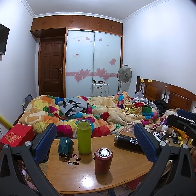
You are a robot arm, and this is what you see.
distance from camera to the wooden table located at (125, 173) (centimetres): 28.2
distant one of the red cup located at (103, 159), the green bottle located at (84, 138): green bottle
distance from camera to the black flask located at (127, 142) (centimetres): 42.6
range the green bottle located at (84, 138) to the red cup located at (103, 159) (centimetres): 14.3
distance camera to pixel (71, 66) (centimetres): 216.2
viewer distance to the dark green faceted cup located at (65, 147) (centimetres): 36.1
